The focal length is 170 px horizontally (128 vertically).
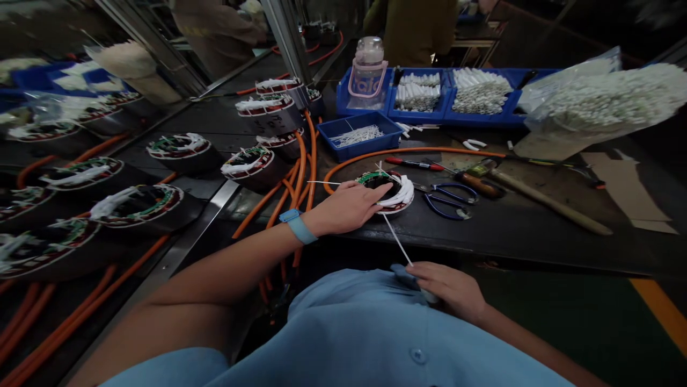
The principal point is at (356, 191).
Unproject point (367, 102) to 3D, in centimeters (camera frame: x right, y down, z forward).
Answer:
(3.5, -38.0, 54.0)

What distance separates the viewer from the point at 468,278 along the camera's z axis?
8.62 inches

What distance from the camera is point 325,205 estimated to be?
0.25m

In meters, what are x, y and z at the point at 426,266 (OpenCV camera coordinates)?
(0.096, 0.136, 0.232)

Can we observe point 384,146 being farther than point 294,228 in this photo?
Yes

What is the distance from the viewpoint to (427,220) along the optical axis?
1.134ft

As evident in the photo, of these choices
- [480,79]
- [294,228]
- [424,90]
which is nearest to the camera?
[294,228]

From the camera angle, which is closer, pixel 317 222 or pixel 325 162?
pixel 317 222

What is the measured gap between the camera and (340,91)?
1.598 feet

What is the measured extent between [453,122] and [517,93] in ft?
0.50

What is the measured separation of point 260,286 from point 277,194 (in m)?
0.27

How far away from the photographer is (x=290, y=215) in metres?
0.24

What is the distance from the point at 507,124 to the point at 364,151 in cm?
40.7

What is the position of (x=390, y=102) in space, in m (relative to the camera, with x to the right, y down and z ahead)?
(0.096, -0.339, 0.480)

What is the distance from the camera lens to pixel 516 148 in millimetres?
441

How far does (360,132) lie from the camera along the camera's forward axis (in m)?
0.50

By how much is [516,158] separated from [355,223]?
0.48 metres

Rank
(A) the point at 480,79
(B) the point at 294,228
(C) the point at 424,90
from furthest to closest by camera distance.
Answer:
(C) the point at 424,90 > (A) the point at 480,79 > (B) the point at 294,228

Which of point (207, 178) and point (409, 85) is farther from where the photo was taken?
point (409, 85)

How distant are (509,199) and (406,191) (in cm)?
25.3

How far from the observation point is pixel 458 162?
0.43 meters

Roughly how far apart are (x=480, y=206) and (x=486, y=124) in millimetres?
326

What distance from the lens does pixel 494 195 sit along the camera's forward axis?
355 millimetres
